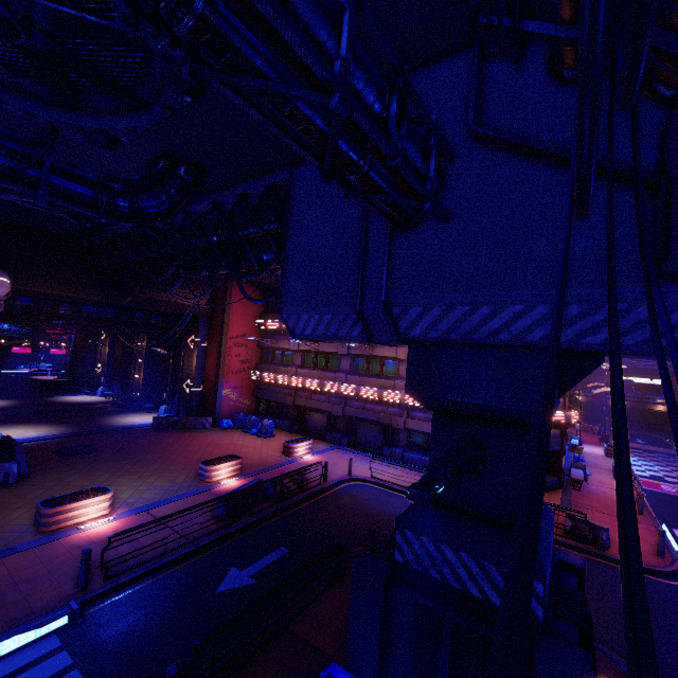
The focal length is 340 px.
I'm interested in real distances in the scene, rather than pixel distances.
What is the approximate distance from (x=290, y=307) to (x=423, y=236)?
487cm

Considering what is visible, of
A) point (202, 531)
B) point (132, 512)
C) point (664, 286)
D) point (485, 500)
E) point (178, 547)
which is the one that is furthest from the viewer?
point (132, 512)

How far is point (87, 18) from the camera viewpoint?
5.22 m

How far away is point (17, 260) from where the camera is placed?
1923cm

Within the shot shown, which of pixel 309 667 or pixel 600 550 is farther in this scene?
pixel 600 550

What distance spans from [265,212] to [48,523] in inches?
524

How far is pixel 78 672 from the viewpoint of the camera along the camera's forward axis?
23.7ft

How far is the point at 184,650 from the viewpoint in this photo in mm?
7910

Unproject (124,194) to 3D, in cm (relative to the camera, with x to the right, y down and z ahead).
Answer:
(-617, -416, 975)

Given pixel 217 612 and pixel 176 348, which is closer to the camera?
pixel 217 612

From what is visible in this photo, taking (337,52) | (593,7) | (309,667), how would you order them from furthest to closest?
(309,667) > (337,52) > (593,7)

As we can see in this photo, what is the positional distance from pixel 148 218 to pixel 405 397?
1757 cm

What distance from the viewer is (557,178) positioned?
5160 mm

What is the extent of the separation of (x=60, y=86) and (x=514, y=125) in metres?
8.61

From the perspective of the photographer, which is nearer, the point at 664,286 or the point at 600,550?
the point at 664,286

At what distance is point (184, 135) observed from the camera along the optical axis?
9.41 m

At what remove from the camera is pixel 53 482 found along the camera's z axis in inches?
615

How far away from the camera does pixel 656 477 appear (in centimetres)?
2486

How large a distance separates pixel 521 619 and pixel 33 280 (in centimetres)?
2665

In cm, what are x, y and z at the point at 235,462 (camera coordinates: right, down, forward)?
(-552, 660, 1812)

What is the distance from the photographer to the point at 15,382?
138 ft

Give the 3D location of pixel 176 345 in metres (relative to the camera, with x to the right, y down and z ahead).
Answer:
(-15.44, 0.65, 32.19)

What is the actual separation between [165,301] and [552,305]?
26.9 meters
